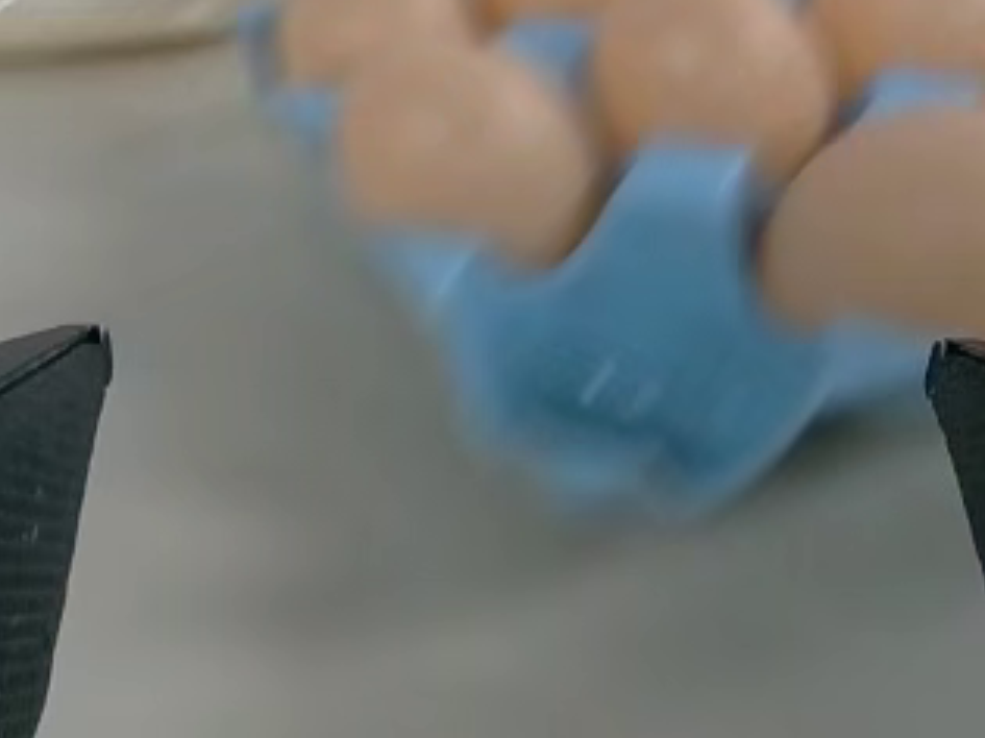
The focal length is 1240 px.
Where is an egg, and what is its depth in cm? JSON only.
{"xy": [933, 223], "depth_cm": 16.0}
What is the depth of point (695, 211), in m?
0.17
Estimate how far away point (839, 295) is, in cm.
16.5
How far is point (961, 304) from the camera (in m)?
0.16
